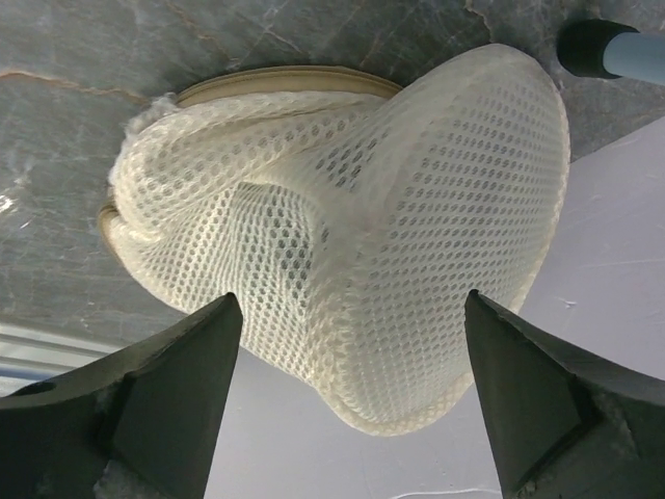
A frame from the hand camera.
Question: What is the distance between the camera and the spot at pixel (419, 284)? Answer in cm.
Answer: 15.2 cm

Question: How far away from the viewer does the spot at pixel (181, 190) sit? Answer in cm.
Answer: 15.7 cm

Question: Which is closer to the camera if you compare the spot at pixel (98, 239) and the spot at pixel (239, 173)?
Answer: the spot at pixel (239, 173)

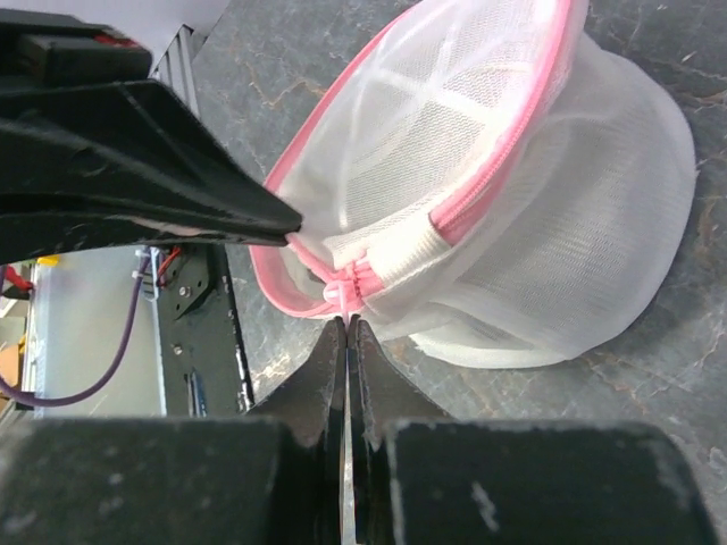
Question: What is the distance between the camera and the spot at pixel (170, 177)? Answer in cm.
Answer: 16.3 cm

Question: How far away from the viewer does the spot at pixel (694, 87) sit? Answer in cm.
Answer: 20.5 cm

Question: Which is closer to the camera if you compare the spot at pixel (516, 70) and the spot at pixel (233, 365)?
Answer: the spot at pixel (516, 70)

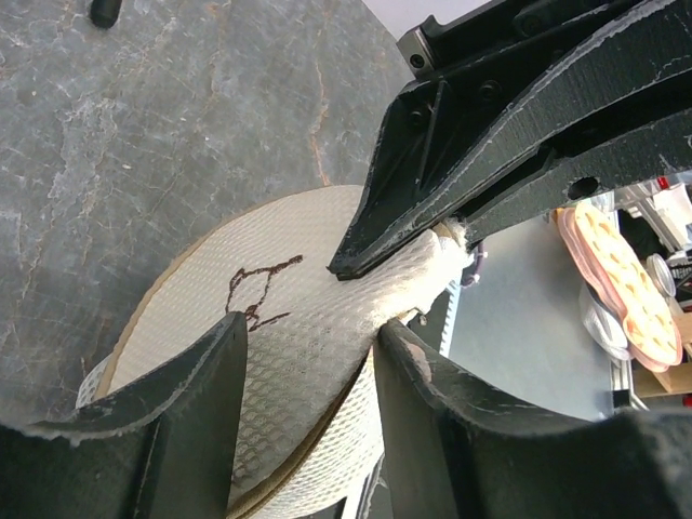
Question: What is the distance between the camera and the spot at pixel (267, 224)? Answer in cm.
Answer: 20.9 cm

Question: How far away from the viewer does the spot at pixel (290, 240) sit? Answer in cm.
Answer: 19.3 cm

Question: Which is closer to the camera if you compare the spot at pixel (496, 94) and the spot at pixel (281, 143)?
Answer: the spot at pixel (496, 94)

